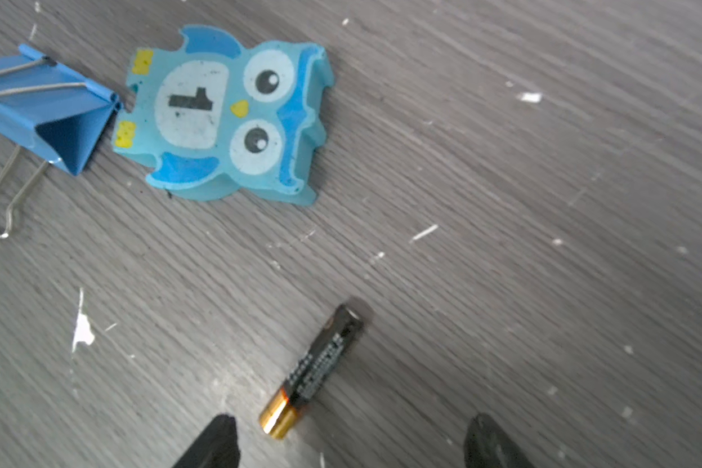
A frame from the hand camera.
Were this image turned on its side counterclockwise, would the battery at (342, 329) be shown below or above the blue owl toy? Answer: above
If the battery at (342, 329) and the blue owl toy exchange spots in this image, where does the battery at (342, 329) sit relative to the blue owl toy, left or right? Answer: left
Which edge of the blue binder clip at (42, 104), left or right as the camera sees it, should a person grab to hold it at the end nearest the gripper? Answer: right
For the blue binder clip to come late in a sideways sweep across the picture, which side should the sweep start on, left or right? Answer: right
